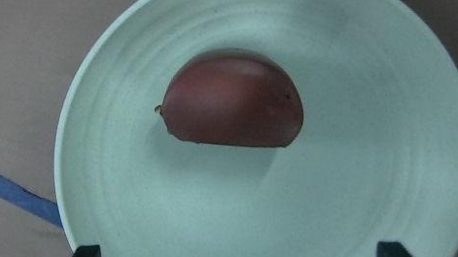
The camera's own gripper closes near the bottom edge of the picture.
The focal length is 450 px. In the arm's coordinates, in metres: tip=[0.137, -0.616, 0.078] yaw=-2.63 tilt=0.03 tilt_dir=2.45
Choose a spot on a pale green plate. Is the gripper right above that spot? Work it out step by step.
Pale green plate: at (214, 235)
Spot straight below the gripper: (223, 185)
Gap right in the picture ≈ -0.005 m
Gap up in the picture ≈ -0.028 m
Picture right, in the arm's axes = (cos(yaw), sin(yaw)) = (cos(-2.63), sin(-2.63)) = (-0.872, -0.490)
Picture up, in the arm's axes = (-sin(yaw), cos(yaw)) = (0.490, -0.872)
Move = gap right * picture right + gap up * picture up = -0.005 * (-0.872, -0.490) + (-0.028) * (0.490, -0.872) = (-0.009, 0.027) m
Target = tip + move = (0.137, -0.616) + (-0.009, 0.027) = (0.128, -0.589) m
Distance to move = sqrt((-0.009)^2 + 0.027^2) = 0.028 m
Lined up (within 0.02 m)? 0.028 >= 0.02, so no
